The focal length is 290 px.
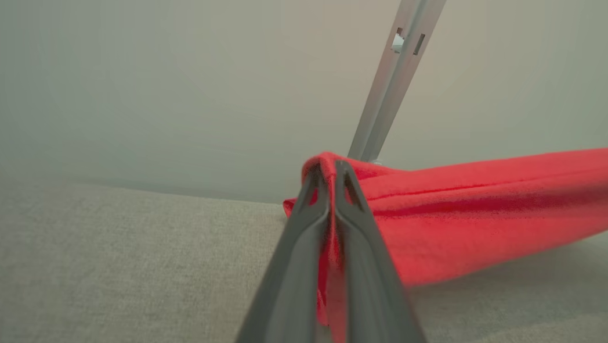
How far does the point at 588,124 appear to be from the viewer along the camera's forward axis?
577 mm

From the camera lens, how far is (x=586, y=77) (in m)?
0.507

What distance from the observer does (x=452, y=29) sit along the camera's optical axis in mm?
452

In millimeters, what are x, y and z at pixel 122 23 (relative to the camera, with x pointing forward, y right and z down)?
(427, -277, -226)

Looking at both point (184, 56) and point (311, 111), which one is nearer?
point (184, 56)

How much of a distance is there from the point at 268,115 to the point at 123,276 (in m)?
0.409

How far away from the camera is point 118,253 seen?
0.560 feet

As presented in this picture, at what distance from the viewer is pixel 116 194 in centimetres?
20.6

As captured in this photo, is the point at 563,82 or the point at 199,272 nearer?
the point at 199,272

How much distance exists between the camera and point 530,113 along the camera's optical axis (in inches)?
21.94

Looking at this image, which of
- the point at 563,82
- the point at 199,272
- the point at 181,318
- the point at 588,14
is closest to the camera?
the point at 181,318

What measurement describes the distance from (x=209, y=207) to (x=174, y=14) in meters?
0.356

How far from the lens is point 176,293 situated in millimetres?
160

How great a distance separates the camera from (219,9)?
0.419m

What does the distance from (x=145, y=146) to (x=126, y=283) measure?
0.429 m

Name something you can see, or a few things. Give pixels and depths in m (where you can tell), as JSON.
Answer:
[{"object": "garment", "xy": [501, 204]}, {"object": "post", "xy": [408, 59], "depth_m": 0.482}]

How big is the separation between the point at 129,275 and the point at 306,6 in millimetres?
416

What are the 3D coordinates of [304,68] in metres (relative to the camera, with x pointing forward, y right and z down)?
(0.481, 0.002, -0.179)
